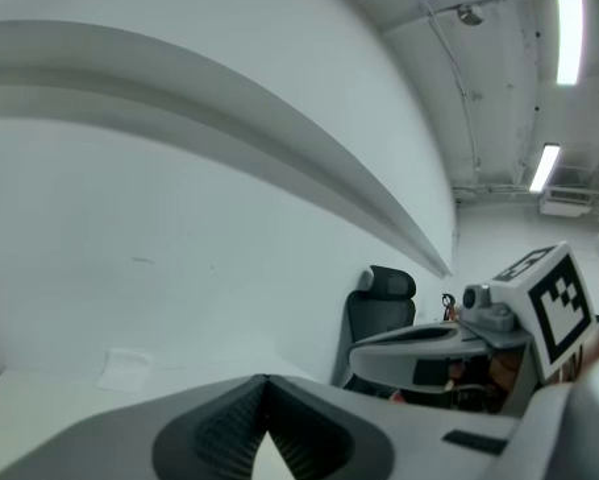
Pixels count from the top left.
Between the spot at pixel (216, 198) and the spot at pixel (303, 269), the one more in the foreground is the spot at pixel (216, 198).
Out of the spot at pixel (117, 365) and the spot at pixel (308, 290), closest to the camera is the spot at pixel (117, 365).
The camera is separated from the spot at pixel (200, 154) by 457 millimeters.
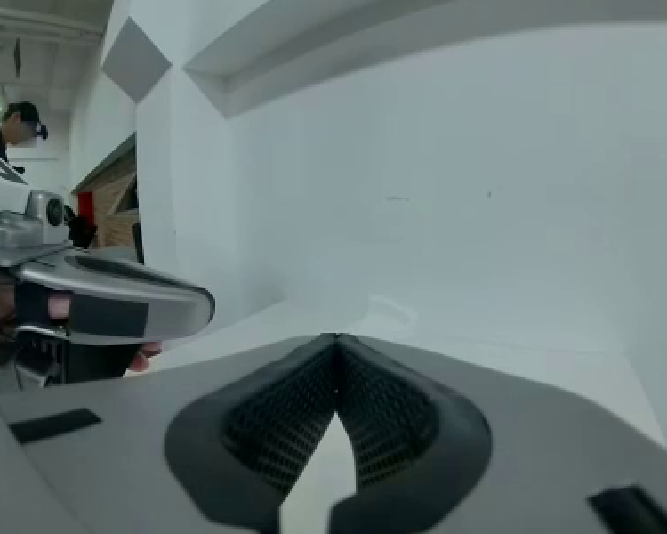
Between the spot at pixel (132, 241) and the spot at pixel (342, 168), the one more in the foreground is the spot at pixel (342, 168).
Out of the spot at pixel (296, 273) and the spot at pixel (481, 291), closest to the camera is the spot at pixel (481, 291).
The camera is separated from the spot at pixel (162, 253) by 799 millimeters.
